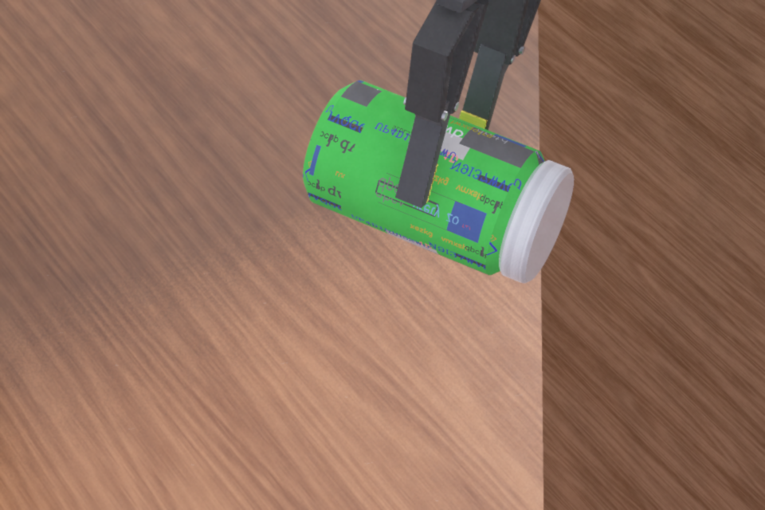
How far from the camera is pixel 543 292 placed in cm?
157.5

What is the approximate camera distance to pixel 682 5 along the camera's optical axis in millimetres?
1273

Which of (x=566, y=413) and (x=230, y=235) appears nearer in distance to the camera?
(x=566, y=413)

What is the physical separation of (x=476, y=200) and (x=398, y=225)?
4.7cm

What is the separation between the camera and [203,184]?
267.1cm

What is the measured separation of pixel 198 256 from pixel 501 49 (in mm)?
1436

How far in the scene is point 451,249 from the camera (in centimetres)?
113.7

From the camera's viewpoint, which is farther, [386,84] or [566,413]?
[386,84]

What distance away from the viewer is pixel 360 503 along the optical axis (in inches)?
88.62

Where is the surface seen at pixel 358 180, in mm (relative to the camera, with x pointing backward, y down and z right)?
(-1138, -38, -12)

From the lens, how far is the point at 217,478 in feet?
7.509

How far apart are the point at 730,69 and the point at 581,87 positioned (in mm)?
175

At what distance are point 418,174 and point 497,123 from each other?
1.630 m

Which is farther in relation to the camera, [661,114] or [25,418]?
[25,418]

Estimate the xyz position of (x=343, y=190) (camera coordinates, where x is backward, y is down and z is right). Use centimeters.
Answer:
(-114.5, -3.3, -2.0)

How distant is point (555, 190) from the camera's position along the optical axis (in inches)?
44.15

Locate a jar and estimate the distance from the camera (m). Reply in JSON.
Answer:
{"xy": [471, 191], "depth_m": 1.120}

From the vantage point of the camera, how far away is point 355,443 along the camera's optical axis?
231.7cm
